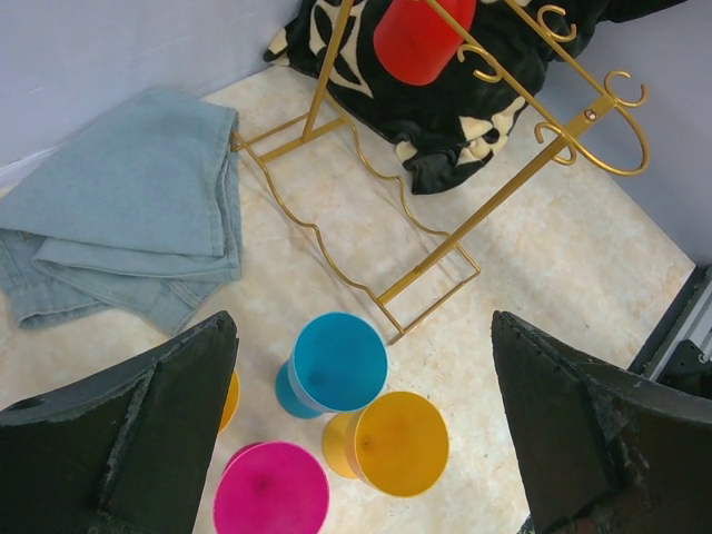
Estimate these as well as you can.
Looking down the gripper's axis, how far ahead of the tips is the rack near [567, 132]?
18 cm.

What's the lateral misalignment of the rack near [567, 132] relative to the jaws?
Right 14 cm.

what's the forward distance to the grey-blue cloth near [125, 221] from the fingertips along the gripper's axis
27 cm.

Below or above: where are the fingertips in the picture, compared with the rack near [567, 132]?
Below.

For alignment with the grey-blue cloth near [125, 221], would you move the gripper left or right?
Left.

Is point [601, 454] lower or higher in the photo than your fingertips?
Lower.

